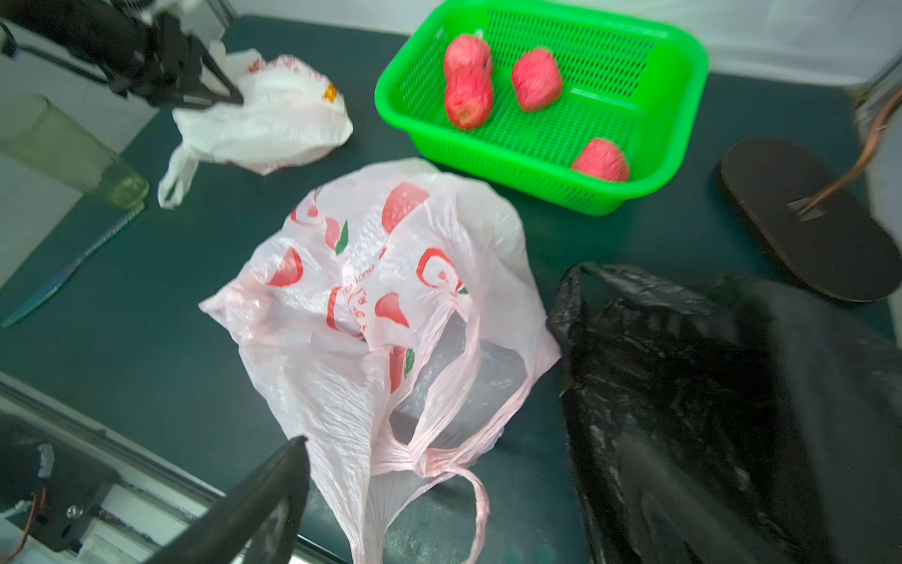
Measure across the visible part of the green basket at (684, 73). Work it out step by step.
Physical span ≈ 36.9 cm
Edges: (397, 53), (689, 137)
Span in the image = √((689 - 397)² + (137 - 53)²) = 304 px
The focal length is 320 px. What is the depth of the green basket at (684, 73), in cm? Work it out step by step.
Distance from the camera = focal length × physical span / span in the image = 320 × 36.9 / 304 = 38.8 cm
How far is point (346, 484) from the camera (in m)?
0.248
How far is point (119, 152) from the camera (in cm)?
57.9
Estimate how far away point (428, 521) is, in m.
0.308
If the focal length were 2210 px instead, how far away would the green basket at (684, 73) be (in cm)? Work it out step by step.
Distance from the camera = focal length × physical span / span in the image = 2210 × 36.9 / 304 = 268.3 cm
